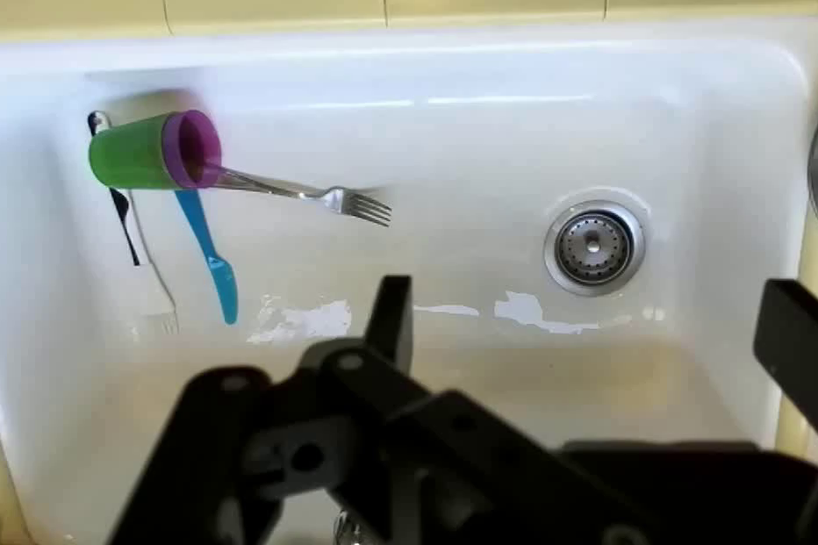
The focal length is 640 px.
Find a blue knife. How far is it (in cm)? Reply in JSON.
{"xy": [216, 267], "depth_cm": 70.5}
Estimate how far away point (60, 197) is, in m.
0.650
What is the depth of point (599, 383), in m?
0.769
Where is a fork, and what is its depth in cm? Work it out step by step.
Location: (340, 199)
Endpoints: (220, 173), (391, 213)
Span in pixels = √((391 - 220)² + (213 - 173)²) = 176 px
Actual span ≈ 18.1 cm
Distance from the camera = focal length × actual span / span in pixels = 640 × 18.1 / 176 = 65.8 cm
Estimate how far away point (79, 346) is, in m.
0.675
